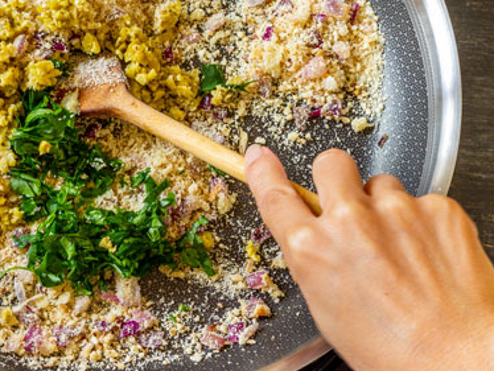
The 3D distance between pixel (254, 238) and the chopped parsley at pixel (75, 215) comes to 0.090 m.
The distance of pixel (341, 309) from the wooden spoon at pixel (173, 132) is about 0.124 m.
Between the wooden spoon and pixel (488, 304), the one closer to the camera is pixel (488, 304).
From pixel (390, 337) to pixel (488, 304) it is 0.037 m.
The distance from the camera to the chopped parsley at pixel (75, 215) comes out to 0.451 m.
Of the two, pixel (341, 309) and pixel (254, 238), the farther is pixel (254, 238).
